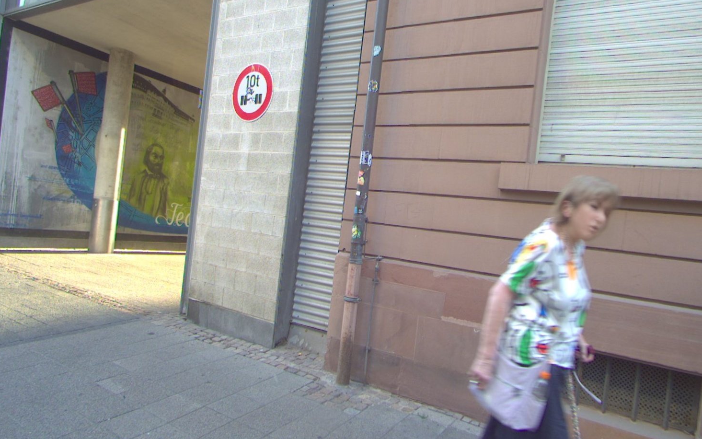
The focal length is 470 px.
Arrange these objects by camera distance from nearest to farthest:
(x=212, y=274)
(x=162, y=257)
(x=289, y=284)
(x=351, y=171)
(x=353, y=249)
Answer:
(x=353, y=249) < (x=351, y=171) < (x=289, y=284) < (x=212, y=274) < (x=162, y=257)

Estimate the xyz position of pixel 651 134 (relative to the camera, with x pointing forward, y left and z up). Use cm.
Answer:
(319, -205, 56)

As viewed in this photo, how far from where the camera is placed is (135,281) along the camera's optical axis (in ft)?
24.9

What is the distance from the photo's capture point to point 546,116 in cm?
357

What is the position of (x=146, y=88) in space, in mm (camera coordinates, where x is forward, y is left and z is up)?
(11494, 4904, 3015)

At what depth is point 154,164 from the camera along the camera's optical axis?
467 inches

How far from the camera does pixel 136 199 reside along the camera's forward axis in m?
11.5

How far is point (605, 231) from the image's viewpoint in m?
2.00

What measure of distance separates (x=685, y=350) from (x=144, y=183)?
11468 millimetres

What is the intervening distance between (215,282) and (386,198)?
223 cm

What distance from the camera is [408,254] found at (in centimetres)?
385

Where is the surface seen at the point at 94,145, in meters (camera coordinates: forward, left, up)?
(10.56, 5.66, 1.56)

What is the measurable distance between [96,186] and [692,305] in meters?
10.6

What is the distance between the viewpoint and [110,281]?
23.9 feet

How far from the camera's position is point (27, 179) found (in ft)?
31.3

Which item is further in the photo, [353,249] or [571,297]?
[353,249]

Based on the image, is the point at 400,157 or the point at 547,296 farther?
the point at 400,157

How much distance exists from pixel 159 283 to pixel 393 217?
5167mm

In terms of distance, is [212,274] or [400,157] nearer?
[400,157]

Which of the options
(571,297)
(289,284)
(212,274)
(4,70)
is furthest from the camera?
(4,70)

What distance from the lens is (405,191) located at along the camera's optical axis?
3917 millimetres

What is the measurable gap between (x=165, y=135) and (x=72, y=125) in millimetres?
2254

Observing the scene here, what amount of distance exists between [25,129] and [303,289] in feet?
26.0
